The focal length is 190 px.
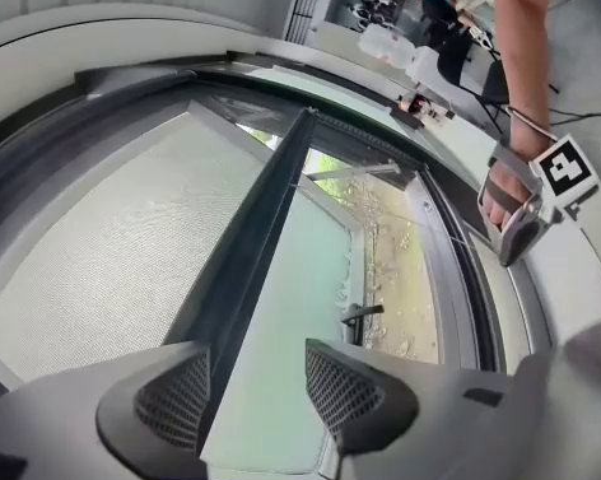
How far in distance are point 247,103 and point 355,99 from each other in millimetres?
1755

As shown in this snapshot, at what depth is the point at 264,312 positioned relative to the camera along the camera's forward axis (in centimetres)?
37.7

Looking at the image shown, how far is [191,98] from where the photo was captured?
1.571 feet

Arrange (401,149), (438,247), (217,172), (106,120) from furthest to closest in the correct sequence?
(401,149) > (217,172) > (438,247) > (106,120)

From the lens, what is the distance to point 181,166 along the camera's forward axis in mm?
406

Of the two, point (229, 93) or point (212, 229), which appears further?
point (229, 93)

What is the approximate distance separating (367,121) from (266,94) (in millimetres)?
300

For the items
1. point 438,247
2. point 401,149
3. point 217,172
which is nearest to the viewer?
point 438,247

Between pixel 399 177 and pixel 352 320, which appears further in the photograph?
pixel 399 177

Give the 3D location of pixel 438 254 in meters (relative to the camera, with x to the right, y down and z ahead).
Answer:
(0.316, 0.028, 0.408)

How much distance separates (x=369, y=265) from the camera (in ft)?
2.110

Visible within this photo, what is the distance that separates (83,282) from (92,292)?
0.024 meters

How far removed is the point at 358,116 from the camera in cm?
51.7

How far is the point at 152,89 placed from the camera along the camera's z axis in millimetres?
311

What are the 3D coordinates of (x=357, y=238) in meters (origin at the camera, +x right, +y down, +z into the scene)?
(0.212, -0.006, 0.724)

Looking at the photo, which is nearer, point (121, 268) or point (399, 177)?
point (121, 268)

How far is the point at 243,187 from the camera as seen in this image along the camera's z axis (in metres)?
0.510

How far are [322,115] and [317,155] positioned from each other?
0.462 ft

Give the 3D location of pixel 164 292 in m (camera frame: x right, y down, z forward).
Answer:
(-0.229, 0.090, 0.269)

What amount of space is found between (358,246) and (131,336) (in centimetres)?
68.8

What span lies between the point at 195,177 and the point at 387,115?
2.179 metres

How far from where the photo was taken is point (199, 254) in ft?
1.124

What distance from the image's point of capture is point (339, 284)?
1.872 ft
